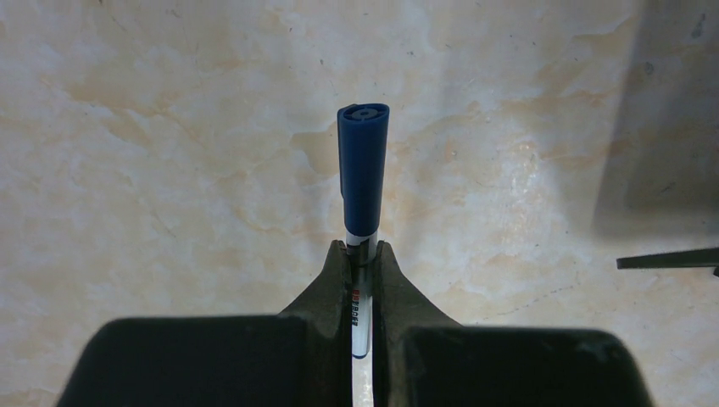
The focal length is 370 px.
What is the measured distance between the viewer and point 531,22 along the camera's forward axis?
6.86 inches

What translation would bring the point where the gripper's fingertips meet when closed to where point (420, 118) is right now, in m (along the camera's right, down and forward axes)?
(0.029, -0.064, 0.044)

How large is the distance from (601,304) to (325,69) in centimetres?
22.2

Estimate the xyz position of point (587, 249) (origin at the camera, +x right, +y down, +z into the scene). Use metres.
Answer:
(0.133, 0.028, 0.218)

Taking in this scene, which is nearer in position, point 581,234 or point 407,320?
point 407,320

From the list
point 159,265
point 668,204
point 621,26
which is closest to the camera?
point 621,26

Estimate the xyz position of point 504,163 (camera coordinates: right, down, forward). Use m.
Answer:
(0.076, -0.022, 0.200)

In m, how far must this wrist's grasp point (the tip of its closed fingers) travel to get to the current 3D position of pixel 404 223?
0.071

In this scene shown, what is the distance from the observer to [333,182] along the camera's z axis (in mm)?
209

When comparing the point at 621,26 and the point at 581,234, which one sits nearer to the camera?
the point at 621,26

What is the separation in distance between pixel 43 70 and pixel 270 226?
0.144m

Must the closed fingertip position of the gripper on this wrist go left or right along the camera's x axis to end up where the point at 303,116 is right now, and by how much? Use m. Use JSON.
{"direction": "left", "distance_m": 0.033}

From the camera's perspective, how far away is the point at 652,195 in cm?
20.4

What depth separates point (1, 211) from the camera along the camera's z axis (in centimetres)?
22.6

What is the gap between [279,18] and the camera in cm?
17.8

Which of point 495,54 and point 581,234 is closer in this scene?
point 495,54

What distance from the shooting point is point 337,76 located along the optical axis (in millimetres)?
187

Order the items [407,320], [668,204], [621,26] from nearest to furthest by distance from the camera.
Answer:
[407,320], [621,26], [668,204]

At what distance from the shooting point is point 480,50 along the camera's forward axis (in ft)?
0.590

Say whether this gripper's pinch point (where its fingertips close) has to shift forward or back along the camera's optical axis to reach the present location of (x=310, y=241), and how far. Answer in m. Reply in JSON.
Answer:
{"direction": "forward", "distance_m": 0.074}

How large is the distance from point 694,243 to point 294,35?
25.5 centimetres

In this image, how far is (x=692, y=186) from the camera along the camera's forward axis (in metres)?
0.201

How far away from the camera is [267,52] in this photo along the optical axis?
0.184 metres

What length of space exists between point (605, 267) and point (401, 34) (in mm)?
183

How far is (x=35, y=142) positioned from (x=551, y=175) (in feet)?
0.962

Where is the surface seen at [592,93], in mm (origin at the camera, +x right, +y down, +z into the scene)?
(116, -56, 185)

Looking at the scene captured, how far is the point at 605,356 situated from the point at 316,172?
0.185 metres
